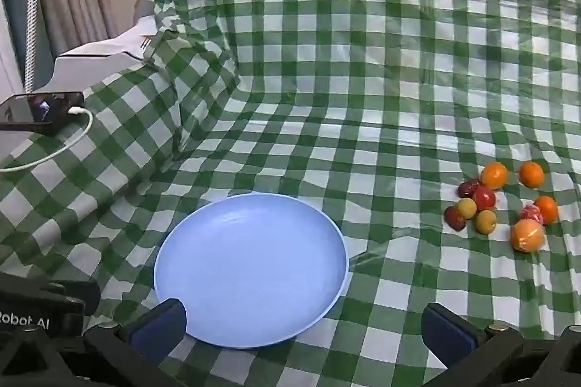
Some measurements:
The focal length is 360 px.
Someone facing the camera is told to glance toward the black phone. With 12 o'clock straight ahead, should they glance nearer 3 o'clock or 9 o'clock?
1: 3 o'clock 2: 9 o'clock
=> 1
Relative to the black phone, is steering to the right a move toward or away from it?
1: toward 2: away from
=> 2
